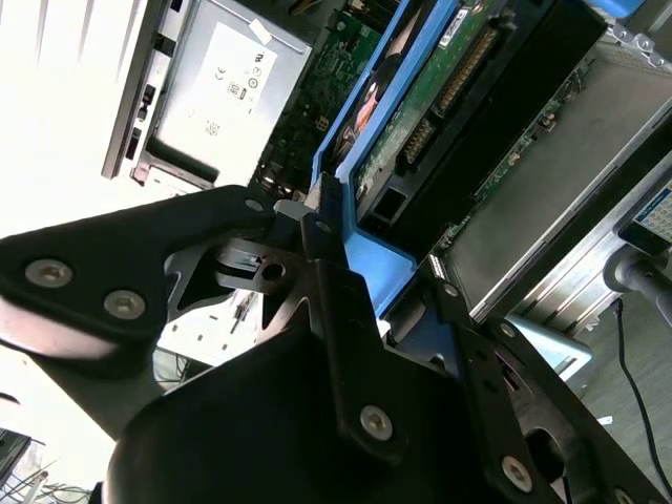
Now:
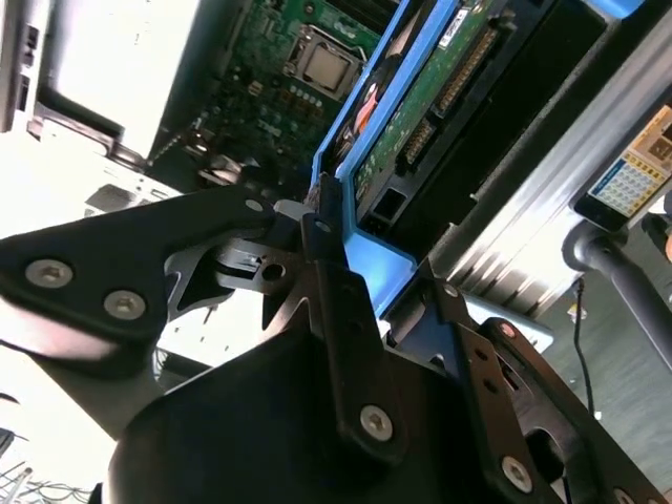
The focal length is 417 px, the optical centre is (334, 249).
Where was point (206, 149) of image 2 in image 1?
[274, 181]
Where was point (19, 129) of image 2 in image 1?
[124, 175]
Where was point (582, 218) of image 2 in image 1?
[624, 243]
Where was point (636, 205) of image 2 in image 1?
out of view
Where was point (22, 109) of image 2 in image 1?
[130, 158]
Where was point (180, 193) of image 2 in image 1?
hidden
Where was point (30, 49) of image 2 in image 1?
[145, 105]
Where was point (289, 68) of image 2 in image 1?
hidden
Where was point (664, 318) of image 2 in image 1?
out of view
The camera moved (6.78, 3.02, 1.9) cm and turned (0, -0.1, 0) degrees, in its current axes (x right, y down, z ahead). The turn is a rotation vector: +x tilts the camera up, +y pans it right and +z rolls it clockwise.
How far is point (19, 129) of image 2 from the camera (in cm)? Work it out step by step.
In image 1: (124, 175)
Lens distortion: small
Without the rotation = (124, 175) rotated by (0, 0.1, 0) degrees = (125, 175)
Disparity in x = 125 − 19 = 106 px
Pixels from centre = 125 − 334 = -209 px
Depth = (focal length × move right − pixels from centre × move ahead) ÷ disparity = (417 × 6.78 − (-209) × 1.9) ÷ 106 = (2827.26 − (-397.1)) ÷ 106 = 3224.36 ÷ 106 = 30.4 cm
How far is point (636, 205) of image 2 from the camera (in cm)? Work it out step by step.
In image 1: out of view, so can't triangulate
Depth by eye ≈ 49.3 cm
